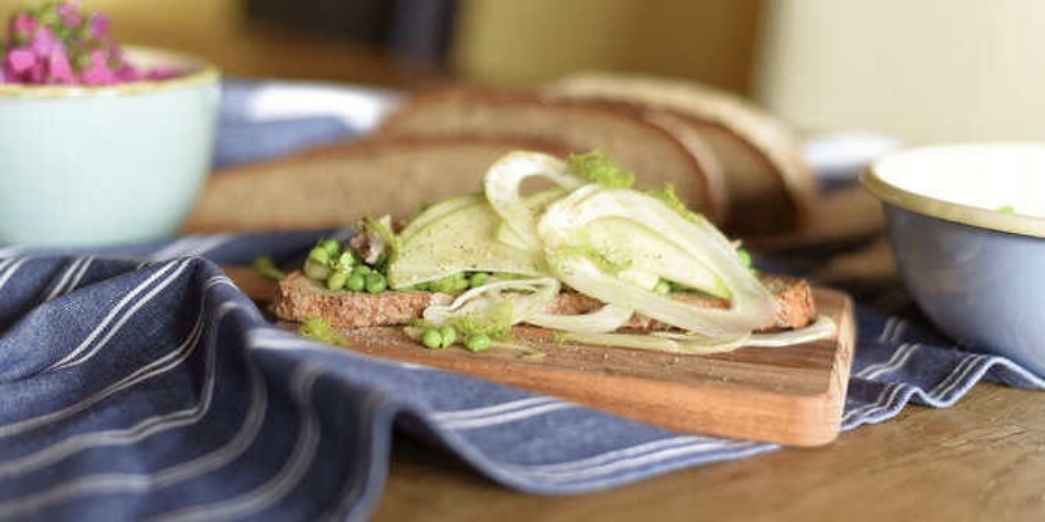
What length does the slice of bread at (412, 303) have?
Answer:
Around 5.8 inches
Distance of the slice of bread at (412, 303) relative to the wooden serving board at (657, 375)?
Answer:
Around 2.9 inches
Guess how far the slice of bread at (412, 303) is from the lens.
Answer:
Around 18.4 inches
What's the distance from my viewpoint to the wooden serving board at (657, 375)?
Answer:
Around 17.1 inches
